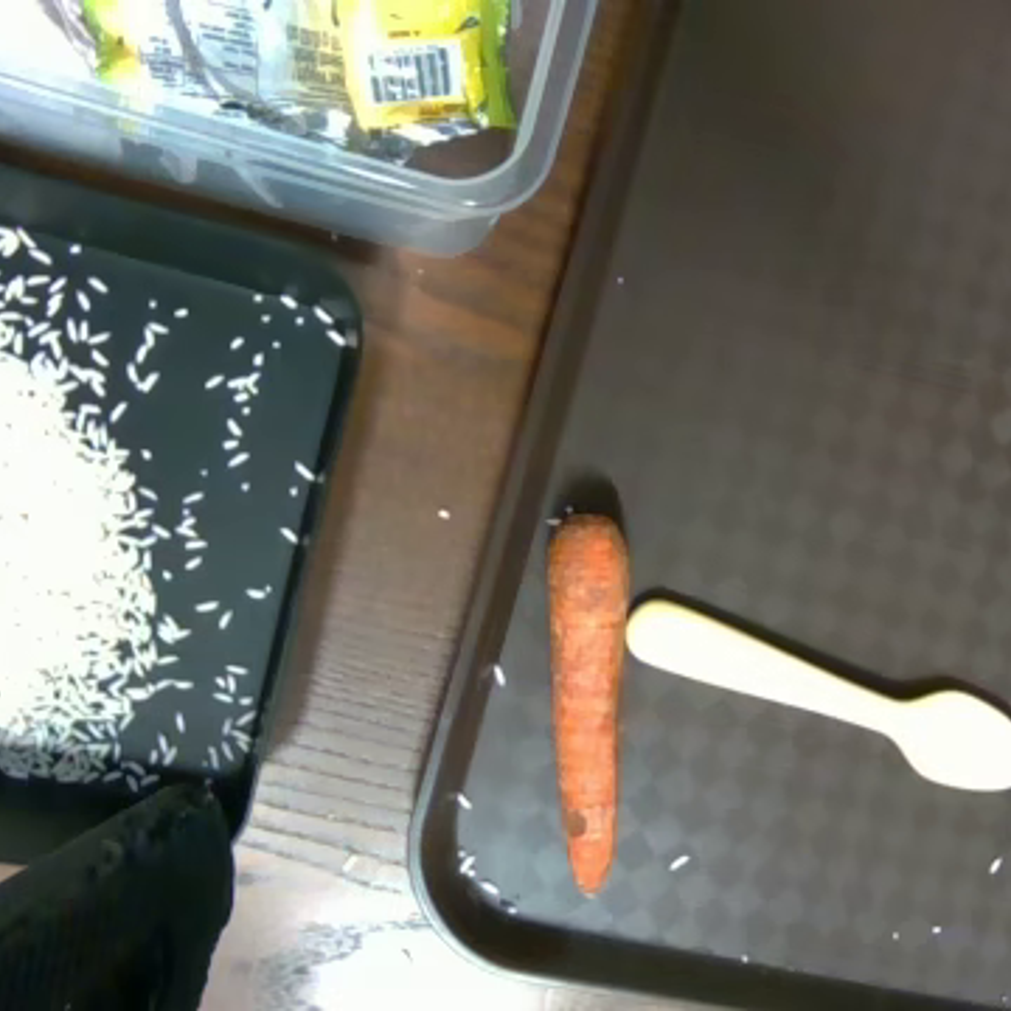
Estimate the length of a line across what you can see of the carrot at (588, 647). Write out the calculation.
Actual size ≈ 13.0 cm
Edges: (588, 515), (588, 894)
Size in the image = 894 - 515 = 379 px
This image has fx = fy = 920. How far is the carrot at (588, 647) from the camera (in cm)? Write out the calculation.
Depth = focal length · actual size / size in the image = 920 · 13.0 / 379 = 31.6 cm
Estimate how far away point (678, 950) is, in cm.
32.6
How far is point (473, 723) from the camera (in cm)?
31.0
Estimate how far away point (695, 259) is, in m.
0.321
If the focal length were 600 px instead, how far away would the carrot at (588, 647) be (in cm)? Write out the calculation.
Depth = focal length · actual size / size in the image = 600 · 13.0 / 379 = 20.6 cm
